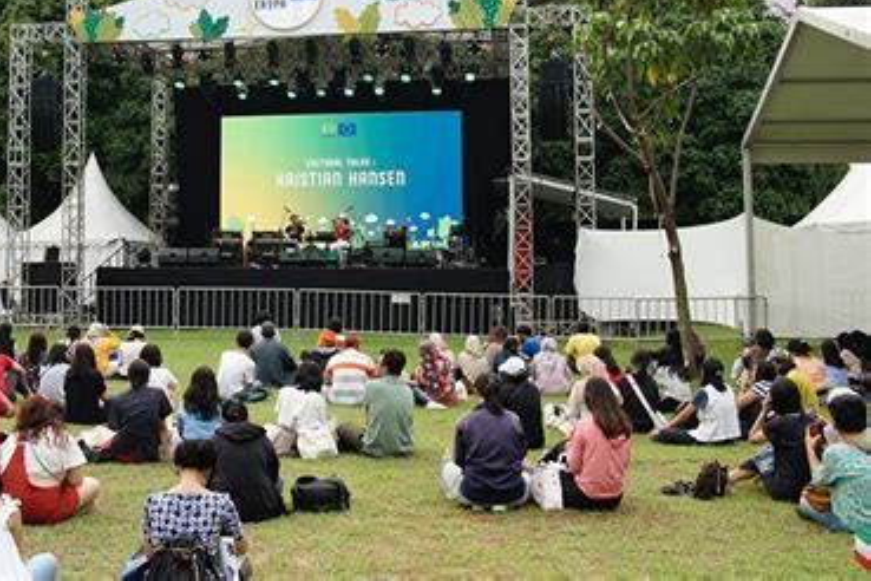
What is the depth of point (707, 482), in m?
7.69
